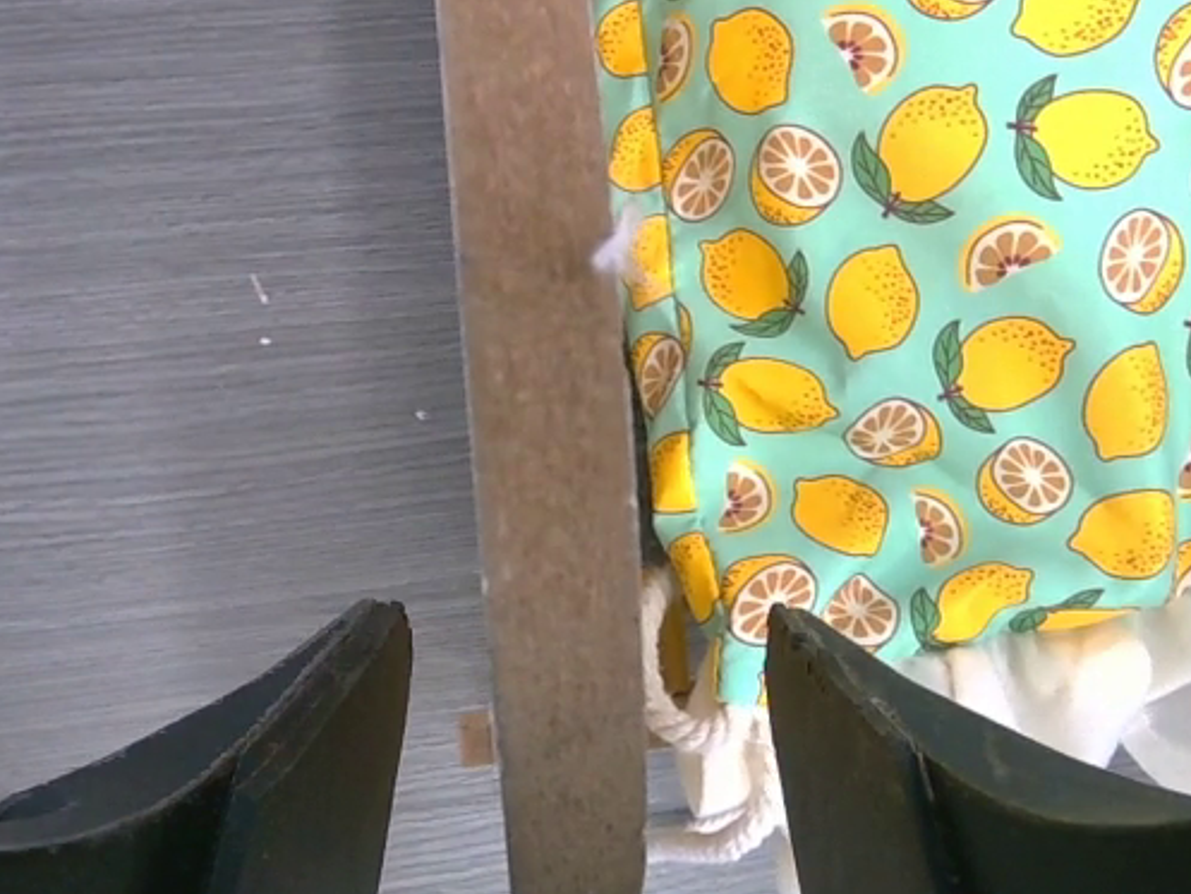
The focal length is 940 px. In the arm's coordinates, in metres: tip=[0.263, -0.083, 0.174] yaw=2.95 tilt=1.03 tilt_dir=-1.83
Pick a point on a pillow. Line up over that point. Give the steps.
Pillow: pixel (995, 209)
Where the gripper would land: (534, 637)
Gap right in the image ~ 0.088 m
Gap up in the image ~ 0.086 m
Image right, in the arm's axes = (cos(yaw), sin(yaw)) = (cos(2.95), sin(2.95)) = (-0.982, 0.190)
Image up, in the arm's axes = (-sin(yaw), cos(yaw)) = (-0.190, -0.982)
Move = gap right * image right + gap up * image up = 0.088 * (-0.982, 0.190) + 0.086 * (-0.190, -0.982) = (-0.103, -0.068) m
Goal = tip + move = (0.263, -0.083) + (-0.103, -0.068) = (0.160, -0.151) m
Distance to move = sqrt((-0.103)**2 + (-0.068)**2) = 0.123 m
Lined up already (within 0.02 m)? 0.123 >= 0.02, so no
